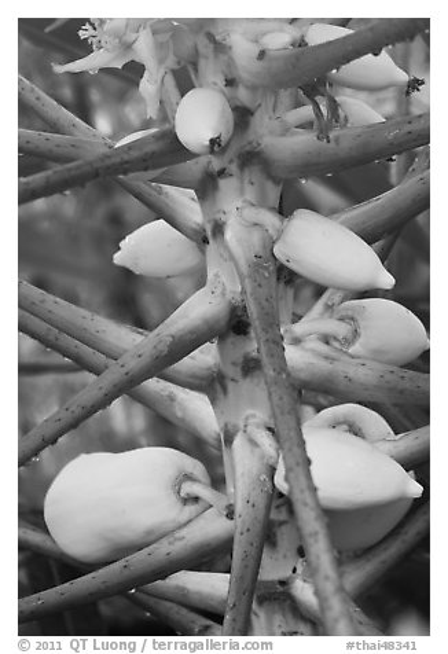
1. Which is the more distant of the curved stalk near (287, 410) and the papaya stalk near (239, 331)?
papaya stalk
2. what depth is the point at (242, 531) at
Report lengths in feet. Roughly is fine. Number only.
4
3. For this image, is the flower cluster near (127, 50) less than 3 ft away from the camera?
No.
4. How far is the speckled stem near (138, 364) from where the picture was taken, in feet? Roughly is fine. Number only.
4
